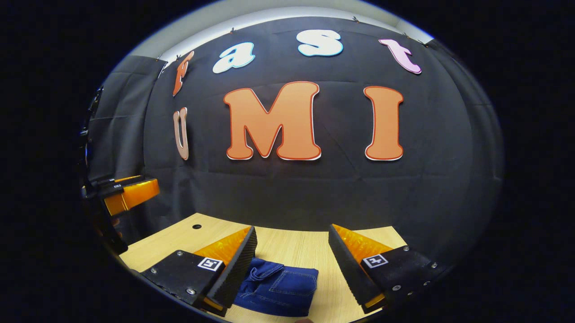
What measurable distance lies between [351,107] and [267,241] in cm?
63.4

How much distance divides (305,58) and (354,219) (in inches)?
28.16

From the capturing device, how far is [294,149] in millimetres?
456

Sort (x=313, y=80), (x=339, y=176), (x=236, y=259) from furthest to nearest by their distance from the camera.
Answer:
(x=339, y=176)
(x=313, y=80)
(x=236, y=259)

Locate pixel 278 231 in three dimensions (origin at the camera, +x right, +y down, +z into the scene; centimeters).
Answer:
(-4.7, 33.6, 57.5)

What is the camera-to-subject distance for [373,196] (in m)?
0.465

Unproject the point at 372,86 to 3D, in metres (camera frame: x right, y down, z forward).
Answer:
(0.276, -0.295, 0.343)

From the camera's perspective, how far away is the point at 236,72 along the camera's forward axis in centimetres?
40.6

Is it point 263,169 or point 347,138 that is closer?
point 347,138

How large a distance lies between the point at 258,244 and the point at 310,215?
254 mm

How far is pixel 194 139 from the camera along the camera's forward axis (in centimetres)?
52.4

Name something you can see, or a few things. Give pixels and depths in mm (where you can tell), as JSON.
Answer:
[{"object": "wooden table", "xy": [292, 244], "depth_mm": 473}, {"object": "blue jeans", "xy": [278, 289]}]

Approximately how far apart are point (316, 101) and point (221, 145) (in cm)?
39.0

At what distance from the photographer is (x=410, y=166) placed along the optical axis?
39.3cm

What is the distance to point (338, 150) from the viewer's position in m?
0.436

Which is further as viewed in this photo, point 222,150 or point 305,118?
point 222,150

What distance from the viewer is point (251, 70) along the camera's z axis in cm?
39.7

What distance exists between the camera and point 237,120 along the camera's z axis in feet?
1.506
